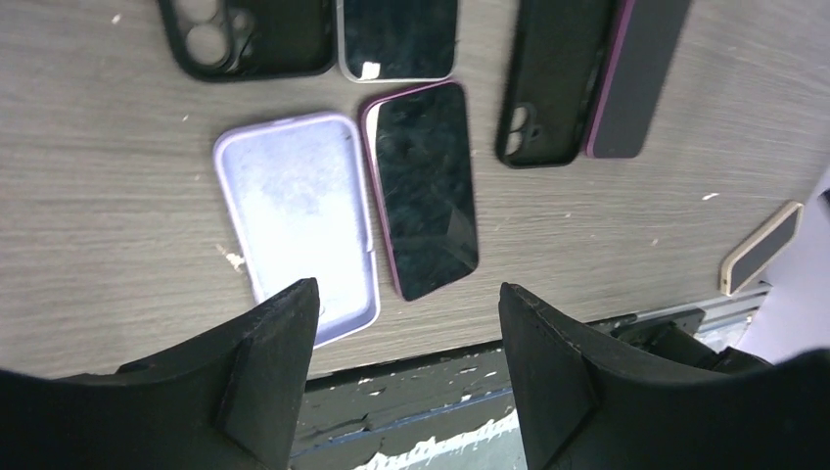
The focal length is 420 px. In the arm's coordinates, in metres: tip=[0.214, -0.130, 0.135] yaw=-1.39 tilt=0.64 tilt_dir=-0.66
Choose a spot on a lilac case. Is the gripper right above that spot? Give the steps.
Lilac case: at (289, 165)
Spot straight below the gripper: (308, 187)
Offset right in the image ≈ -0.010 m
Offset up in the image ≈ 0.014 m
Image right, in the arm's axes = (cos(yaw), sin(yaw)) = (cos(-1.39), sin(-1.39)) = (0.180, -0.984)
Image up, in the arm's axes = (-sin(yaw), cos(yaw)) = (0.984, 0.180)
Move = offset right · image right + offset up · image up = -0.010 · (0.180, -0.984) + 0.014 · (0.984, 0.180) = (0.012, 0.012) m
Goal = tip + move = (0.214, -0.130) + (0.012, 0.012) = (0.226, -0.118) m
Distance to move = √(0.012² + 0.012²) = 0.017 m
Lined up (within 0.02 m)? 0.017 < 0.02, so yes
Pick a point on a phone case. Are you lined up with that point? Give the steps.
Phone case: at (563, 26)
Spot straight below the gripper: (308, 187)
Offset right in the image ≈ 0.175 m
Offset up in the image ≈ 0.083 m
Image right, in the arm's axes = (cos(yaw), sin(yaw)) = (cos(-1.39), sin(-1.39)) = (0.180, -0.984)
Image up, in the arm's axes = (-sin(yaw), cos(yaw)) = (0.984, 0.180)
Move = offset right · image right + offset up · image up = 0.175 · (0.180, -0.984) + 0.083 · (0.984, 0.180) = (0.113, -0.157) m
Goal = tip + move = (0.214, -0.130) + (0.113, -0.157) = (0.327, -0.287) m
Distance to move = √(0.113² + (-0.157)²) = 0.193 m
Lined up (within 0.02 m)? 0.193 ≥ 0.02, so no
